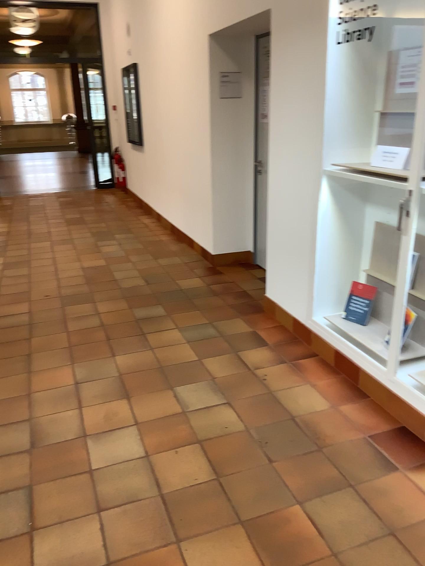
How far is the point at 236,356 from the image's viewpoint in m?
3.02

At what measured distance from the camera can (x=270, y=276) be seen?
3617 mm

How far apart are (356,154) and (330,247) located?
0.58 m

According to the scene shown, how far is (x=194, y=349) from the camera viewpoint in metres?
3.10

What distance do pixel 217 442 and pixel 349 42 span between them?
7.29 ft

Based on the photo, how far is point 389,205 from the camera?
9.36 feet

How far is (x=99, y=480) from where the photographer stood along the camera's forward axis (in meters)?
2.01

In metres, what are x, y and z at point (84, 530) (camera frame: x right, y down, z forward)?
(-0.48, 0.96, 1.77)

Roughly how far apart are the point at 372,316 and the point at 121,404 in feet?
5.21

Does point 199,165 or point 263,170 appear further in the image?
point 199,165

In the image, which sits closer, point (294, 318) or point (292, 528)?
point (292, 528)

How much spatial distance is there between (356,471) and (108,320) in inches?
83.0

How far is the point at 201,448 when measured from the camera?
2195 millimetres

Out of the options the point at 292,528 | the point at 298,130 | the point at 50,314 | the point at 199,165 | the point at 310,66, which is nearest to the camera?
the point at 292,528

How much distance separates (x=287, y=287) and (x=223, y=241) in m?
1.47

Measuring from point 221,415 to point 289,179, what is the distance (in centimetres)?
165

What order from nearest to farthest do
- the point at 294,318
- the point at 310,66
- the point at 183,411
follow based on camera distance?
the point at 183,411
the point at 310,66
the point at 294,318

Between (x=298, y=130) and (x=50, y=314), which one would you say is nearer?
(x=298, y=130)

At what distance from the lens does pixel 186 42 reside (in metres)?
4.92

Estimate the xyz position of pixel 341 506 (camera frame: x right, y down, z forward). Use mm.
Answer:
(511, 909, 1860)

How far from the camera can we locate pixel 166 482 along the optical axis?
6.55 ft

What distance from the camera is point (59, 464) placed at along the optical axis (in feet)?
6.91

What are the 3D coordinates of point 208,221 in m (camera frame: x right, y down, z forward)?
(-0.04, -0.56, 4.76)
